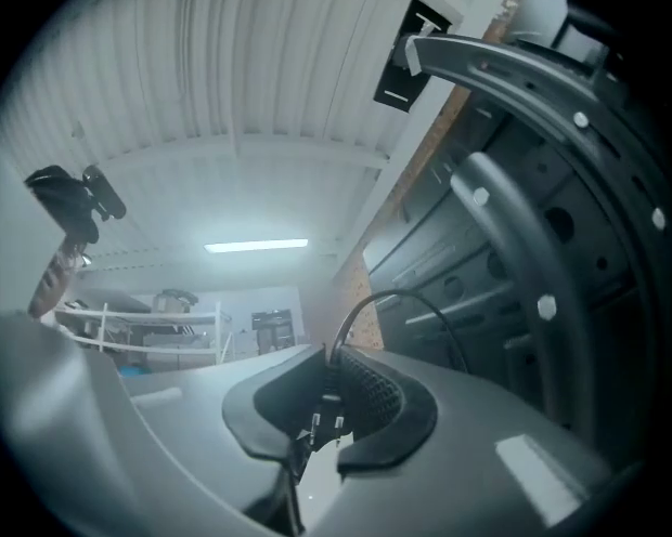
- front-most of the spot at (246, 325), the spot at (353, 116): spot at (353, 116)
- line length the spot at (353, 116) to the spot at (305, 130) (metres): 0.4
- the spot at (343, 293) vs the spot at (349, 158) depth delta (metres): 1.4
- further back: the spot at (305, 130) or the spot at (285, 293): spot at (285, 293)
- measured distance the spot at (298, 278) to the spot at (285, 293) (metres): 0.4
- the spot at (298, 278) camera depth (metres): 3.5
